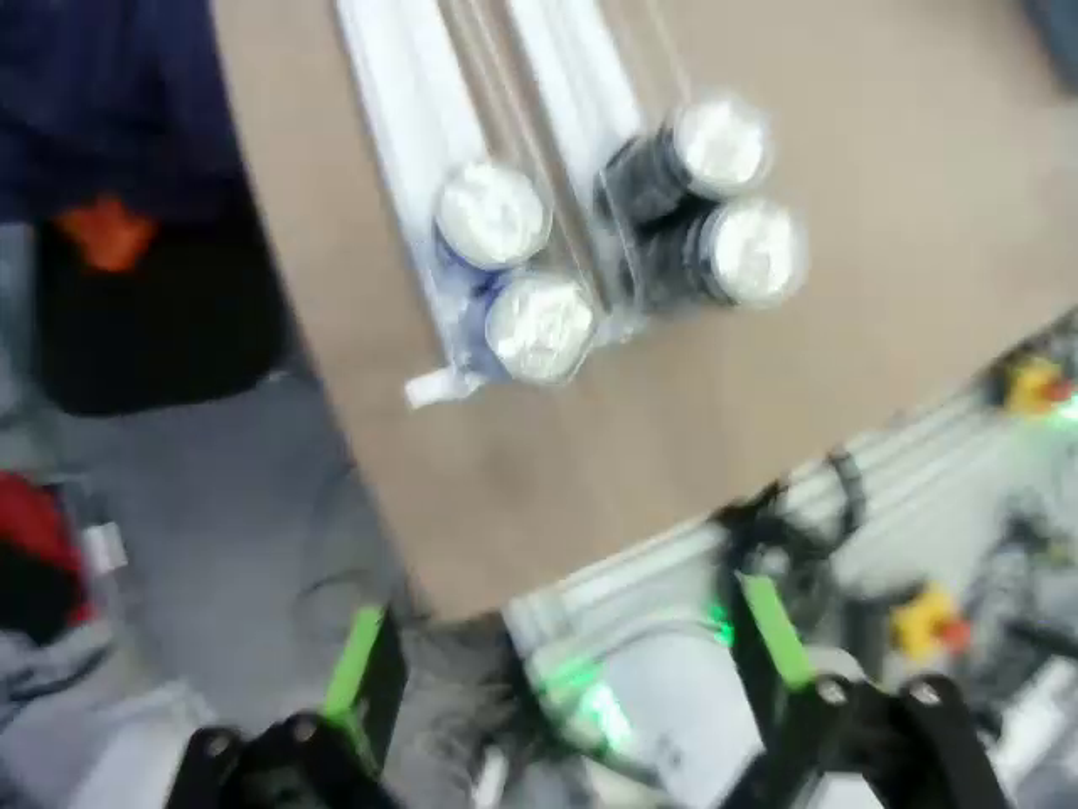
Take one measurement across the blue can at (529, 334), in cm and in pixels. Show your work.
Actual size ~ 4.7 cm
Edges: (524, 381), (537, 272)
Size in the image = sqrt((537 - 524)**2 + (381 - 272)**2) = 110 px
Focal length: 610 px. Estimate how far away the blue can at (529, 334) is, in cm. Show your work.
Distance from the camera = focal length * actual size / size in the image = 610 * 4.7 / 110 = 26.1 cm
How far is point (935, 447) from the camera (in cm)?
66.2
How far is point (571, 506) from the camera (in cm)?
42.5
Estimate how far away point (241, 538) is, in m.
1.25
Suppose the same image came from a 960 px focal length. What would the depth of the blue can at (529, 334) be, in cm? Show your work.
Distance from the camera = focal length * actual size / size in the image = 960 * 4.7 / 110 = 41.0 cm
